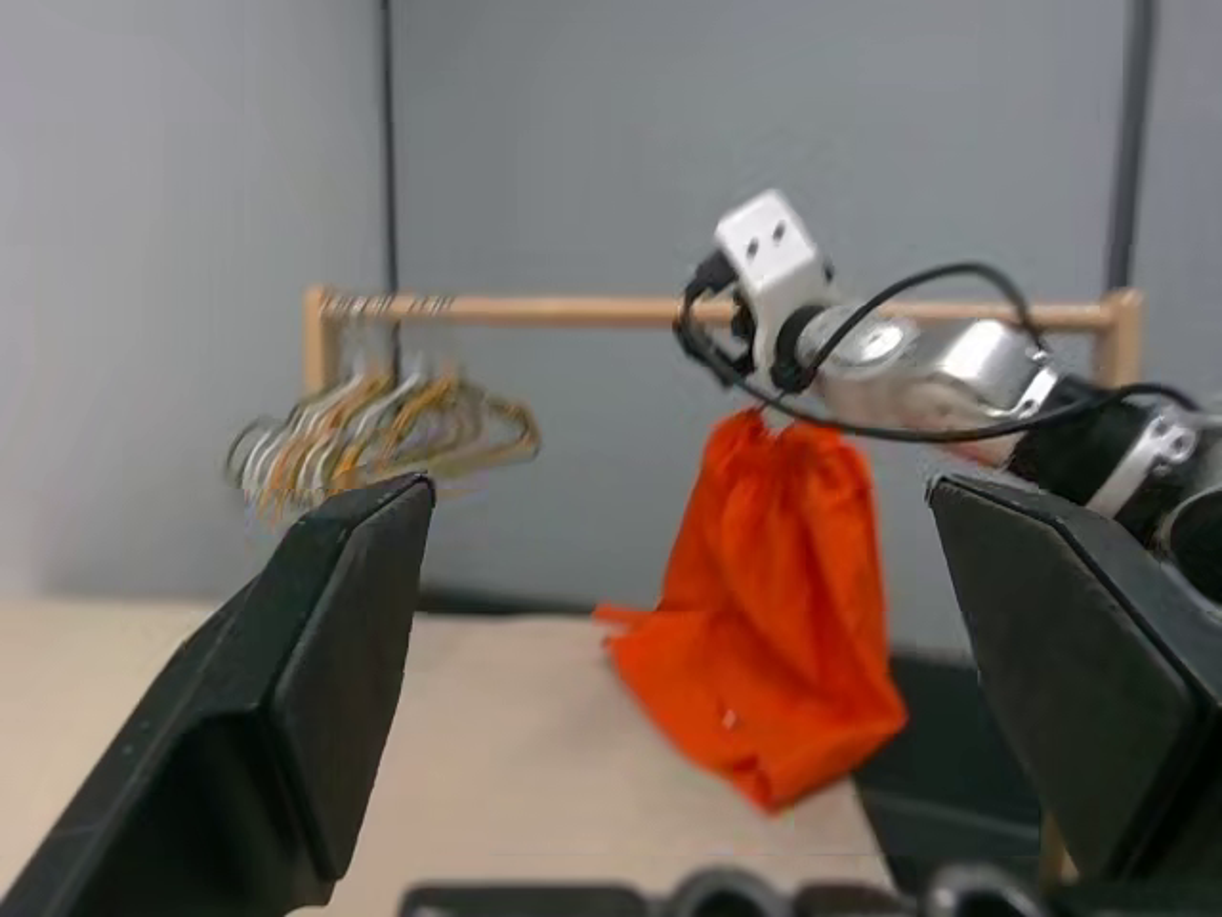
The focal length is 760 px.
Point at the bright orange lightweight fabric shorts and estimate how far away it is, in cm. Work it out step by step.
Position in the image: (776, 600)
Edges: (692, 760), (870, 479)
Apparent span = sqrt((870 - 692)**2 + (760 - 479)**2) = 333 px
Physical span ~ 24.3 cm
Distance from the camera = focal length * physical span / apparent span = 760 * 24.3 / 333 = 55.5 cm
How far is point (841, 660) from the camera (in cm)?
52.7
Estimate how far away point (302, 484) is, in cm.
65.5
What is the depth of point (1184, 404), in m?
0.34
